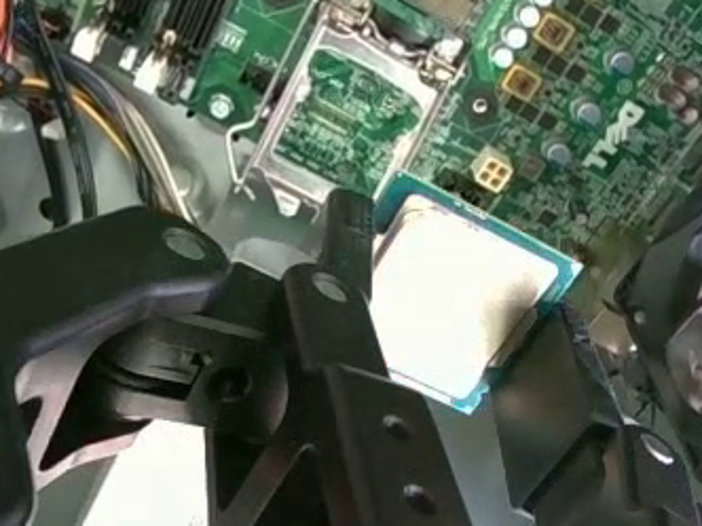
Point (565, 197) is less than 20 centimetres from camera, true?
No.

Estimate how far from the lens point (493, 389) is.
15.6 centimetres.

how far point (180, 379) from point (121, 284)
1.7 centimetres.

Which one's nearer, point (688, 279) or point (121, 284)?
Point (121, 284).

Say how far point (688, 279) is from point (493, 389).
11.0 centimetres.

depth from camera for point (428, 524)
7.6 centimetres.

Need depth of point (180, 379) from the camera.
10.8 centimetres.

